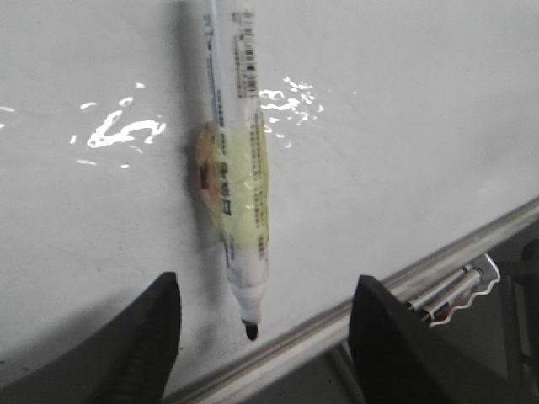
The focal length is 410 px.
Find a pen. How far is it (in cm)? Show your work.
Position in the image: (231, 149)
Opposite edges: (199, 170), (267, 169)
Apparent size = √((267 − 199)² + (170 − 169)²) = 68 px
Real size ≈ 2.4 cm
Distance from the camera = focal length × real size / apparent size = 410 × 2.4 / 68 = 14.5 cm
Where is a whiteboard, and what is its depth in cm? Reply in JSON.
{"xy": [401, 104], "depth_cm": 22.5}
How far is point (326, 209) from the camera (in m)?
0.207
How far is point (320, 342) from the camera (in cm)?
21.3
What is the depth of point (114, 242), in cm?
14.8
